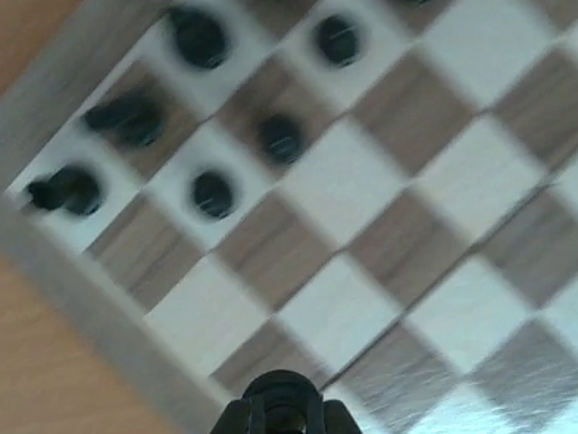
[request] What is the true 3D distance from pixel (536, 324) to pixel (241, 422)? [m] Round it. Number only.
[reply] 0.13
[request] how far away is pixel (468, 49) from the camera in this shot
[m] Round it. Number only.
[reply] 0.17
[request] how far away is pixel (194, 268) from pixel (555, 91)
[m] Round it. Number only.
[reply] 0.12
